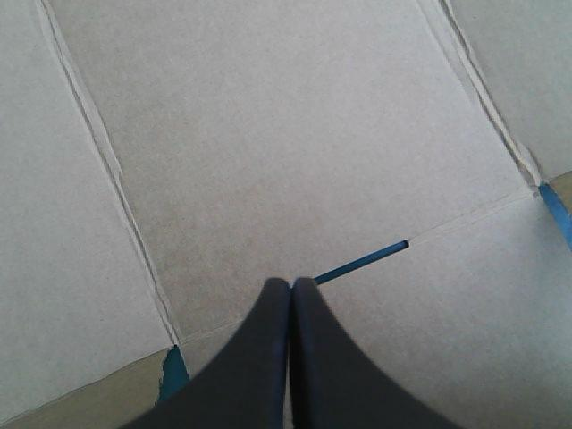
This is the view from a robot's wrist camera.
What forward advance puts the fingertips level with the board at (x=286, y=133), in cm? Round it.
Still 11 cm.
